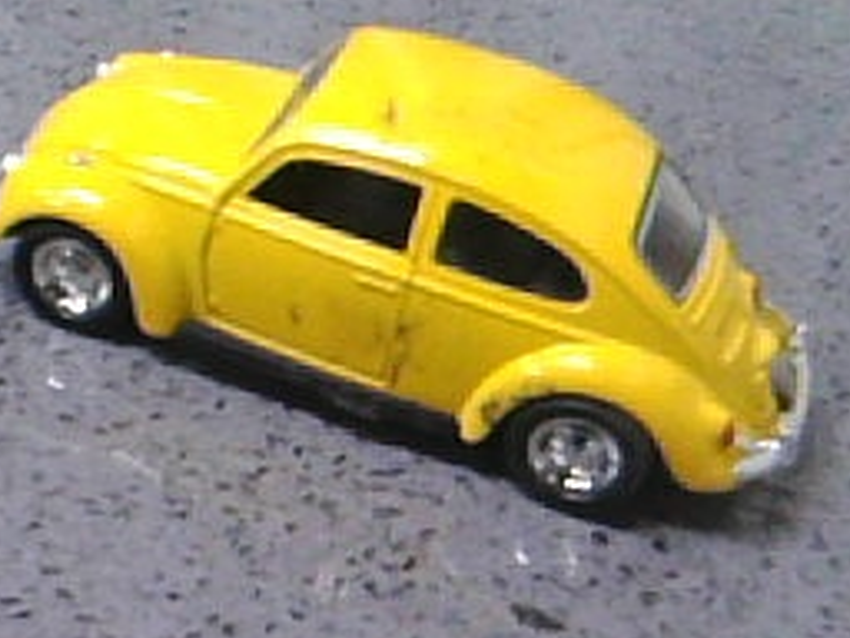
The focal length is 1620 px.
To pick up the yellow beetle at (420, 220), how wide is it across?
0.047 meters
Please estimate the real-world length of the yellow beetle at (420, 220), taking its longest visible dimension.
0.106 meters
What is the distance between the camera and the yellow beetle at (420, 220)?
0.195 meters
